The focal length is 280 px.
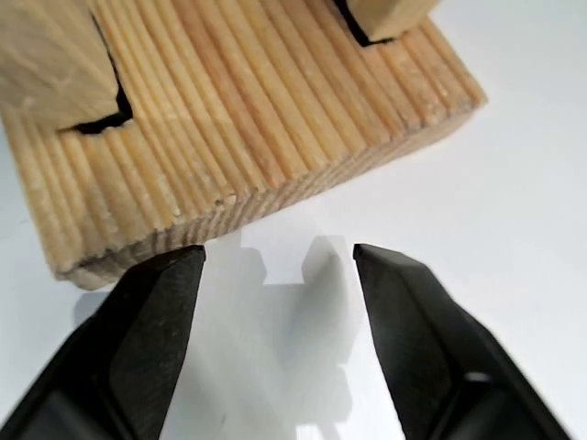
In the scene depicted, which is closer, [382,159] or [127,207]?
[127,207]

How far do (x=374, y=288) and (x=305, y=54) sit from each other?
3.55 inches

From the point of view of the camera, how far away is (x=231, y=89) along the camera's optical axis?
3.94 inches

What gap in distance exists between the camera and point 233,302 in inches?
4.40

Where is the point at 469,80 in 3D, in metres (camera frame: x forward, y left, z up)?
(0.112, -0.073, 0.063)

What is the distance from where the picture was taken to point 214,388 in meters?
0.104

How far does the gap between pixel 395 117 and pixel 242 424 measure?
0.127 m

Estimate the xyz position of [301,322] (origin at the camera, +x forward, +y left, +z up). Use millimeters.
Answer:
(112, -5, -35)

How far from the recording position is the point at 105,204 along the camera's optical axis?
0.279 feet

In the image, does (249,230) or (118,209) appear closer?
(118,209)

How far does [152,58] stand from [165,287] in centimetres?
8.3

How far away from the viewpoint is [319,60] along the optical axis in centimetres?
10.7

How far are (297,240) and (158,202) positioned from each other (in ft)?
0.187

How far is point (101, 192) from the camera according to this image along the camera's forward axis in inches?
3.38

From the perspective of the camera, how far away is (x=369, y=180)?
0.130 metres

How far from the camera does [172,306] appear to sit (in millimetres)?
74

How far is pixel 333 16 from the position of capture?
11.1cm

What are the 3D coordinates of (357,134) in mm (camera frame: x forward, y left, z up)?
(102, -25, 37)

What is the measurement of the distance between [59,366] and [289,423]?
0.264 ft

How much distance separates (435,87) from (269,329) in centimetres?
11.6

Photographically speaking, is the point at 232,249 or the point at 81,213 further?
the point at 232,249
